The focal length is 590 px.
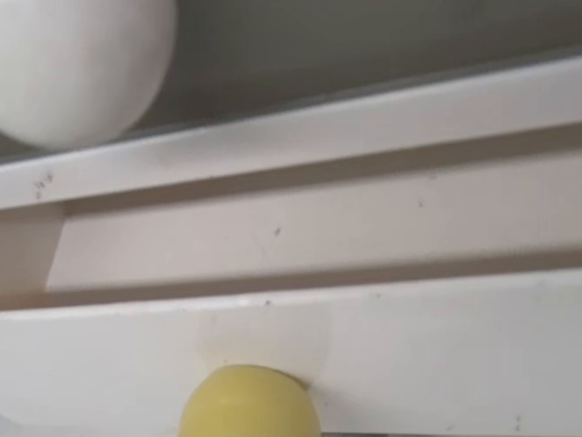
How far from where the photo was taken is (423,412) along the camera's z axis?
4.82 inches

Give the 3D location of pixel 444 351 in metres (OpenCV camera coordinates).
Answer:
(0.027, 0.023, 0.104)

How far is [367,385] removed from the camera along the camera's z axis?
0.117 m

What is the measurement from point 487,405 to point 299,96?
6.7 cm

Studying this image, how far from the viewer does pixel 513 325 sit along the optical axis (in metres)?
0.096

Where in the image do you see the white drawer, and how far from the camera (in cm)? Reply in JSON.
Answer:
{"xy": [444, 363], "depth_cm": 10.7}

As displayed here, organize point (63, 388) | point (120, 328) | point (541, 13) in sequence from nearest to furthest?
point (541, 13) < point (120, 328) < point (63, 388)

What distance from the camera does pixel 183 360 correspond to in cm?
12.0

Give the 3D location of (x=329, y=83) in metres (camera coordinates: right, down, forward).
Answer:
(0.005, -0.017, 0.095)

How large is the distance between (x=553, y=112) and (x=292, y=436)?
65 millimetres

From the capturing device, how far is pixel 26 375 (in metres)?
0.135

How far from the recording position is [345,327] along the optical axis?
0.102 meters

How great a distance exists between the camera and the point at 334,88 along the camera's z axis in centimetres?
9.5

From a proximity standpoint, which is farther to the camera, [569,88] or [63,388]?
[63,388]

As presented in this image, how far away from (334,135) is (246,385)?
46 mm

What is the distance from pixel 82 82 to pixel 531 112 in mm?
63

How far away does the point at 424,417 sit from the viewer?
4.85 inches
